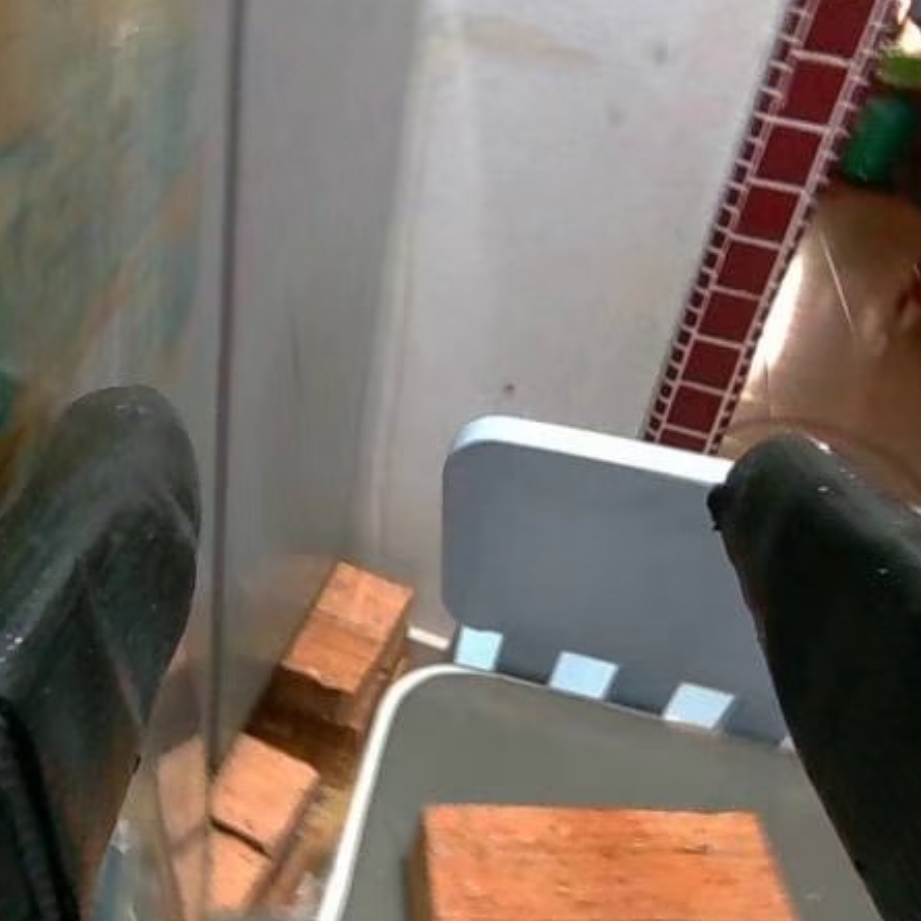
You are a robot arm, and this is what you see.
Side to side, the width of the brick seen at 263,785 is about 9 centimetres.
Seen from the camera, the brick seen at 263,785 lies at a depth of 83 centimetres.
